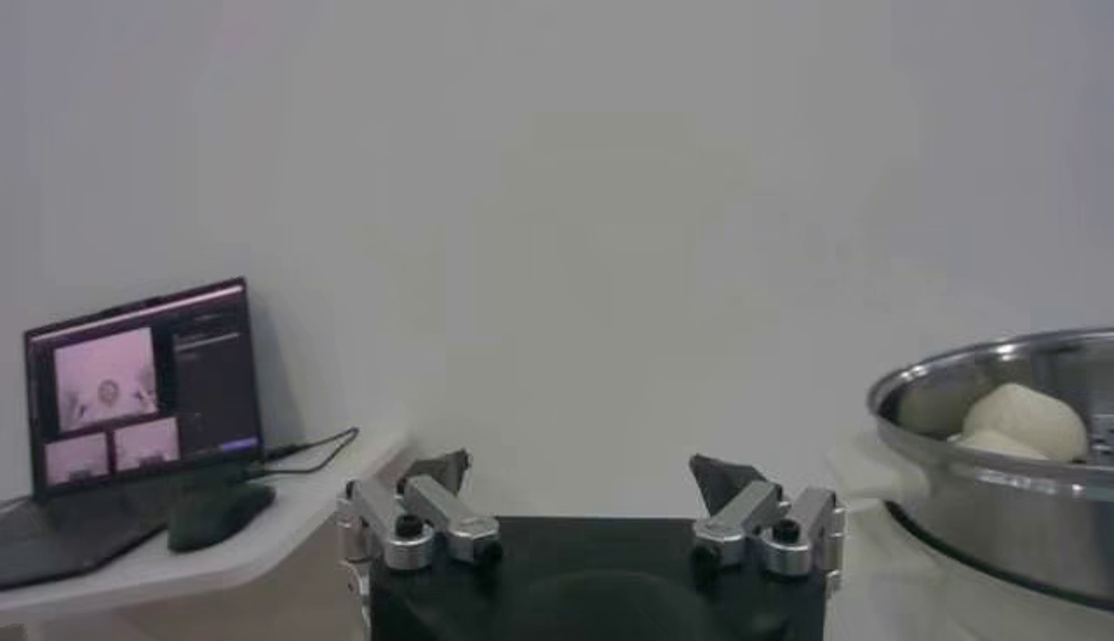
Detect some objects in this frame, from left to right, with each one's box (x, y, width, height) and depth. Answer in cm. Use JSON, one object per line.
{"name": "black laptop", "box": [0, 279, 263, 310], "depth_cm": 78.4}
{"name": "black computer mouse", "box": [167, 484, 108, 68], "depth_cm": 50.9}
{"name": "metal steamer pot", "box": [869, 329, 245, 281], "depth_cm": 29.2}
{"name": "white steamed bun", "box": [961, 383, 127, 79], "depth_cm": 42.1}

